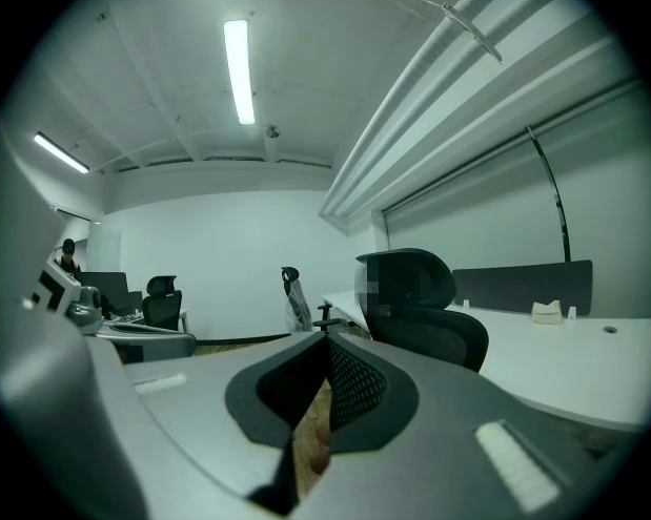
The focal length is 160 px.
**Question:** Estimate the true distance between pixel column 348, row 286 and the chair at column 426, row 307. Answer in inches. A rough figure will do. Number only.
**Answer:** 90

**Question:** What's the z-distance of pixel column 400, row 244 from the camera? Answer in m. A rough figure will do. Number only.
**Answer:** 1.73

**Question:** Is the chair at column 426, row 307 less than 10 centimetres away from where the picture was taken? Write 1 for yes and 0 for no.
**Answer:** 0

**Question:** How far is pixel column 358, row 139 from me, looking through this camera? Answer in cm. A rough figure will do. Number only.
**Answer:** 184

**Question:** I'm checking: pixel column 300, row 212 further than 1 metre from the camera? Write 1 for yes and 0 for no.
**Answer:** 1

